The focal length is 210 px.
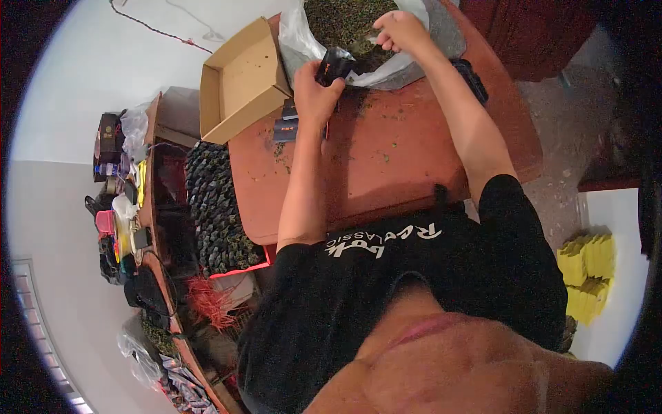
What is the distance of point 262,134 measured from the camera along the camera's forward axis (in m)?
0.493

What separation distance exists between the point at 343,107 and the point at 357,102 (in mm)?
33

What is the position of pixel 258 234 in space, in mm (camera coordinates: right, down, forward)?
(-200, 78, 547)

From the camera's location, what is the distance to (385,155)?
398 mm

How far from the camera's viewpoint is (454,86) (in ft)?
0.768

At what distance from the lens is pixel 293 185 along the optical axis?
13.76 inches

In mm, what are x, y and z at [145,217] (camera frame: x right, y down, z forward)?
(-749, 46, 604)

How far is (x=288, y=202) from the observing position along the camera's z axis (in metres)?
0.357

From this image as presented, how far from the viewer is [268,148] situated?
0.488 m

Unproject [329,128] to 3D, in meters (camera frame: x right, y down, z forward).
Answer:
(-0.005, -0.162, 0.427)

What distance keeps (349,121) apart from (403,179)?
0.161 m

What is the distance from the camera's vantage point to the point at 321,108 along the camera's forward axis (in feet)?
1.061

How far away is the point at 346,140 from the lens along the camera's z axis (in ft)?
1.375

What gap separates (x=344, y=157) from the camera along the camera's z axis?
0.424 meters

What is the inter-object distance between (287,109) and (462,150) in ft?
1.235

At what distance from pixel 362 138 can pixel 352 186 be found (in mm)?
99

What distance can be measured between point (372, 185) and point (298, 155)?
0.156m

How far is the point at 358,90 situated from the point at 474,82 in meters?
0.257
